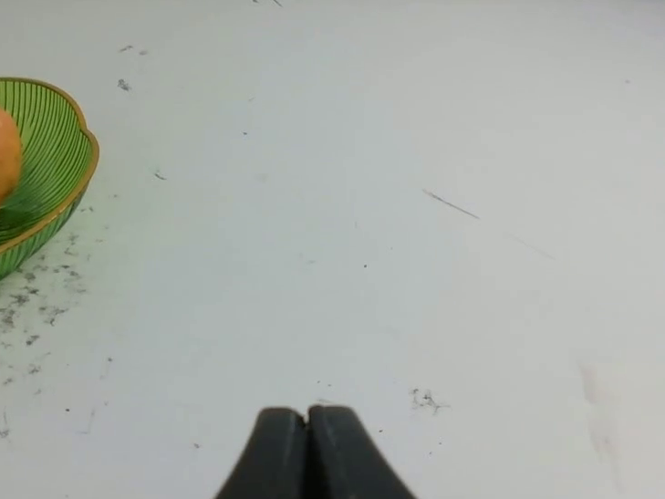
Give me the range from the camera to the spot at pixel [22, 28].
approximately 646 mm
Give me the range from the camera to the spot at pixel [31, 174].
approximately 443 mm
Give me the range from the camera to the spot at pixel [121, 306].
approximately 370 mm
Give me the range from the camera to the spot at pixel [185, 297].
approximately 377 mm
Give me the range from the camera to the spot at pixel [426, 308].
approximately 378 mm
Give me the range from the camera to the spot at pixel [551, 38].
approximately 659 mm
